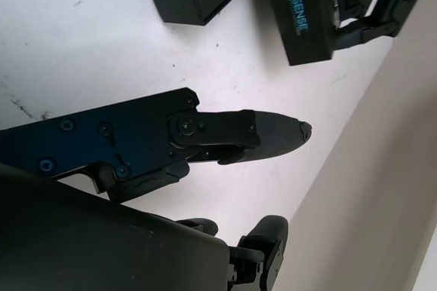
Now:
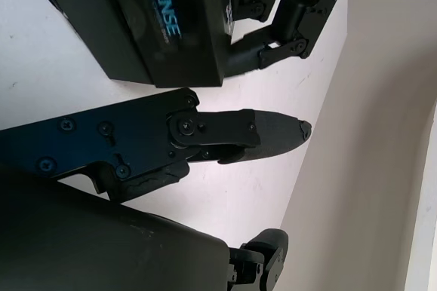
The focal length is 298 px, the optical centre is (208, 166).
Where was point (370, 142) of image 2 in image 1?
[396, 157]
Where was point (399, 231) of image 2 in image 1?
[411, 251]
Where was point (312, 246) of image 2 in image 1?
[318, 250]
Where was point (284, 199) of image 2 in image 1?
[300, 196]
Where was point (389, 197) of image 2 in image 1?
[407, 215]
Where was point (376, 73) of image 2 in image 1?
[415, 90]
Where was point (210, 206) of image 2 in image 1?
[228, 177]
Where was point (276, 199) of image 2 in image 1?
[291, 193]
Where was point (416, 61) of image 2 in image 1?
out of view
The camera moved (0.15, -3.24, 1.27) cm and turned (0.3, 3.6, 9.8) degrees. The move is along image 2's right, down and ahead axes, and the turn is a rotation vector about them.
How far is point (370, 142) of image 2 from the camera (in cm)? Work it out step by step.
Match in image 1: (396, 157)
Lens distortion: small
With the camera's turn undone = (396, 157) rotated by (-0.3, -3.6, -9.8) degrees = (367, 130)
Shift in y = 130 − 142 = -12 px
Pixels from centre = 130 − 166 = -36 px
Depth = (focal length × move down − pixels from centre × move ahead) / shift = (298 × (-3.24) − (-36) × 1.27) / (-12) = (-965.52 − (-45.72)) / (-12) = -919.8 / (-12) = 76.6 cm
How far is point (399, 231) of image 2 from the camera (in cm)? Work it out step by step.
Match in image 1: (411, 251)
Lens distortion: small
With the camera's turn undone = (411, 251) rotated by (-0.3, -3.6, -9.8) degrees = (396, 216)
Shift in y = 216 − 231 = -15 px
Pixels from centre = 216 − 166 = 50 px
Depth = (focal length × move down − pixels from centre × move ahead) / shift = (298 × (-3.24) − 50 × 1.27) / (-15) = (-965.52 − 63.5) / (-15) = -1029.02 / (-15) = 68.6 cm
